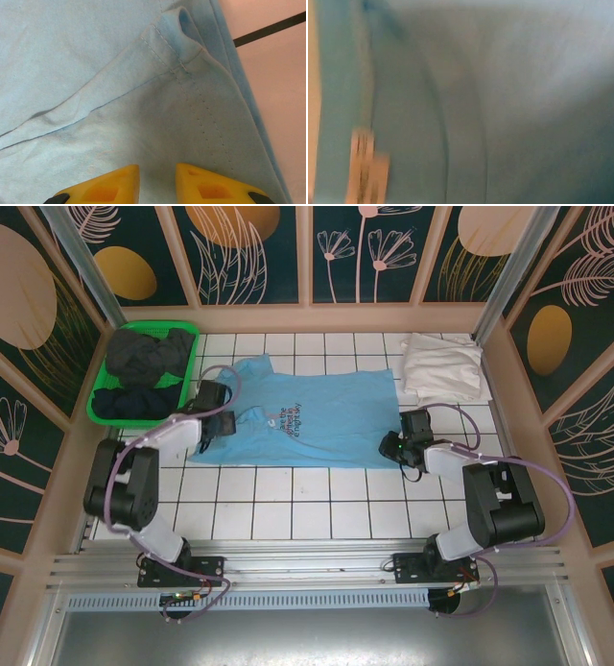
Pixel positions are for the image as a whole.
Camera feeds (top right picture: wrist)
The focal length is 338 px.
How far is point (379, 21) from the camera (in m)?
0.149
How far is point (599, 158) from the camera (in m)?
0.135
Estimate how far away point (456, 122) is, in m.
0.141
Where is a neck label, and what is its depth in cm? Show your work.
Pixel: (365, 191)
Edges: (347, 192), (384, 197)
Apparent size = sqrt((384 - 347)**2 + (197 - 192)**2) = 37 px
True size ~ 1.6 cm
Distance from the camera = focal length * true size / apparent size = 338 * 1.6 / 37 = 14.6 cm
